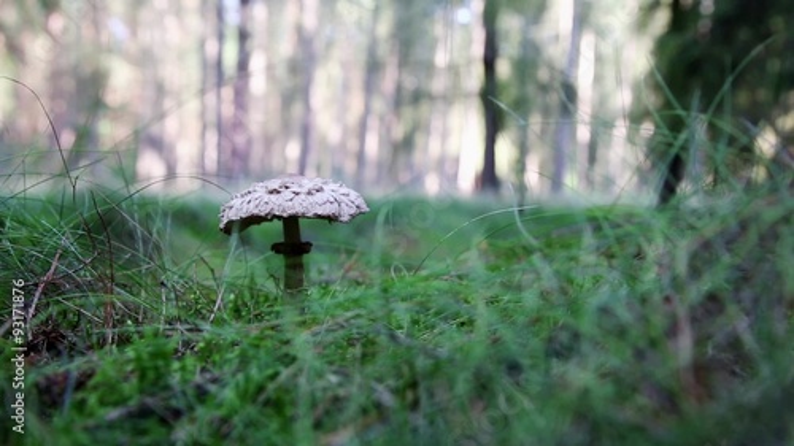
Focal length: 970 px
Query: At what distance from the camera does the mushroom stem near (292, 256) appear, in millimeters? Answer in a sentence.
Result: The mushroom stem near (292, 256) lies at roughly 828mm from the camera.
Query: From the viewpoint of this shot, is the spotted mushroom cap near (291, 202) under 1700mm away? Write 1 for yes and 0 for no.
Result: 1
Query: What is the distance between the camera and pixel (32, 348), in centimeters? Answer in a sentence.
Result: Looking through the camera, pixel (32, 348) is about 66.8cm away.
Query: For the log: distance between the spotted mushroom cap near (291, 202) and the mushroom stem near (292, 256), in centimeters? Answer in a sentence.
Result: Taking depth into account, the spotted mushroom cap near (291, 202) and the mushroom stem near (292, 256) are 7.4cm apart.
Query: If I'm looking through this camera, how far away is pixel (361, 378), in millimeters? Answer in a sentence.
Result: In camera coordinates, pixel (361, 378) has a depth of 575mm.
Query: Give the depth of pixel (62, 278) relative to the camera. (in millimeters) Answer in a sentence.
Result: Pixel (62, 278) is at a depth of 721mm.
